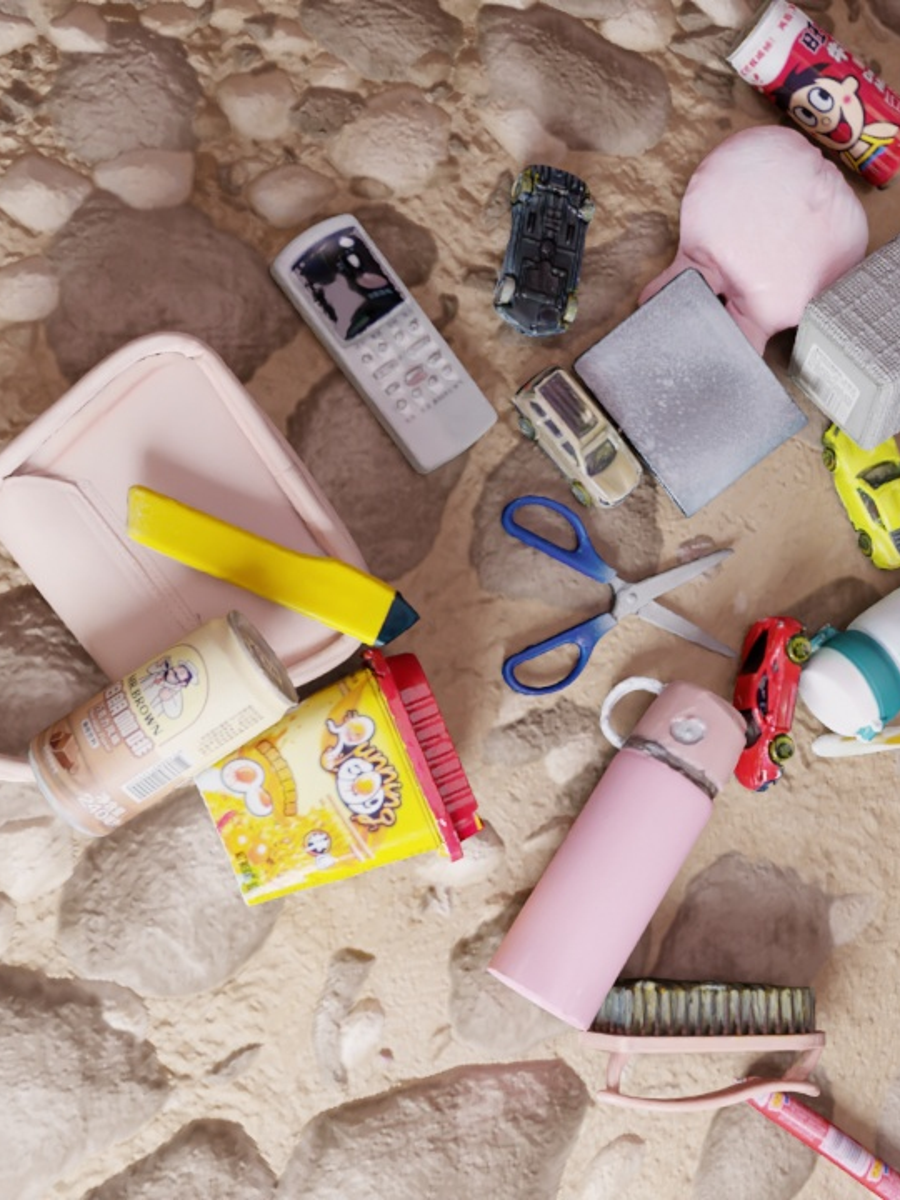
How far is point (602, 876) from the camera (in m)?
0.84
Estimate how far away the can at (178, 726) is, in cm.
72.8
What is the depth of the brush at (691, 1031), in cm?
87.7
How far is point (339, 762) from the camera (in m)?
0.74
